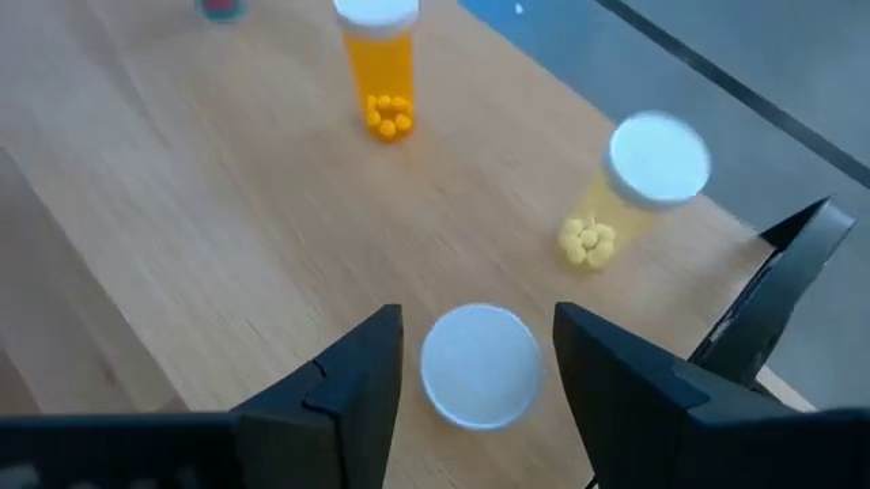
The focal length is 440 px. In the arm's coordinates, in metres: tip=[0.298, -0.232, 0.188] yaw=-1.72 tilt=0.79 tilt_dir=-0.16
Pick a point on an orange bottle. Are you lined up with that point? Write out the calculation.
Orange bottle: at (377, 68)
Where the gripper would land, going straight down: (486, 320)
Error right in the image: about -0.033 m
Error up in the image: about 0.088 m
Image right, in the arm's axes = (cos(yaw), sin(yaw)) = (cos(-1.72), sin(-1.72)) = (-0.149, -0.989)
Image up, in the arm's axes = (-sin(yaw), cos(yaw)) = (0.989, -0.149)
Move = error right * image right + error up * image up = -0.033 * (-0.149, -0.989) + 0.088 * (0.989, -0.149) = (0.092, 0.020) m
Goal = tip + move = (0.298, -0.232) + (0.092, 0.020) = (0.390, -0.212) m
Length of the move = sqrt(0.092^2 + 0.020^2) = 0.094 m
Lined up (within 0.02 m)? 0.094 >= 0.02, so no
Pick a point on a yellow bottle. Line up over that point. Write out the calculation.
Yellow bottle: at (636, 184)
Where the gripper would land, going straight down: (486, 320)
Error right in the image: about 0.038 m
Error up in the image: about 0.032 m
Image right, in the arm's axes = (cos(yaw), sin(yaw)) = (cos(-1.72), sin(-1.72)) = (-0.149, -0.989)
Image up, in the arm's axes = (-sin(yaw), cos(yaw)) = (0.989, -0.149)
Move = error right * image right + error up * image up = 0.038 * (-0.149, -0.989) + 0.032 * (0.989, -0.149) = (0.026, -0.042) m
Goal = tip + move = (0.298, -0.232) + (0.026, -0.042) = (0.324, -0.274) m
Length of the move = sqrt(0.026^2 + (-0.042)^2) = 0.049 m
Lined up before the move (within 0.02 m)? 0.049 >= 0.02, so no
